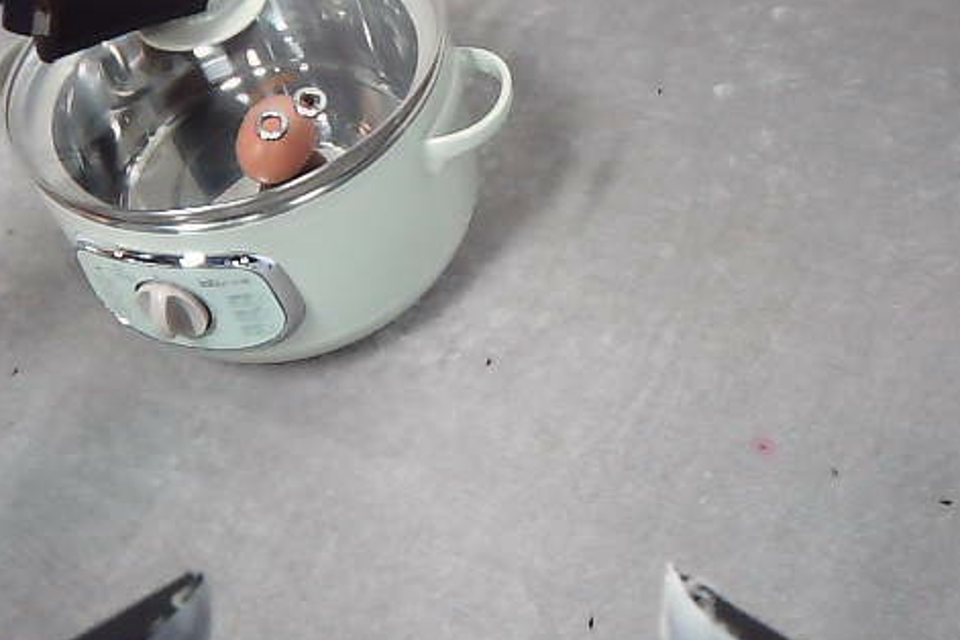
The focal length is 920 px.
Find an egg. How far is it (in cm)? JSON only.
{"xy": [270, 143], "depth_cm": 52.4}
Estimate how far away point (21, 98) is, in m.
0.490
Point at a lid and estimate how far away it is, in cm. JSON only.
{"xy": [345, 15], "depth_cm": 52.8}
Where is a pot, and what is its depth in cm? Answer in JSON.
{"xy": [376, 239], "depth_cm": 47.0}
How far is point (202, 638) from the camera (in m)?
0.126
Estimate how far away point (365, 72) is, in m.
0.541
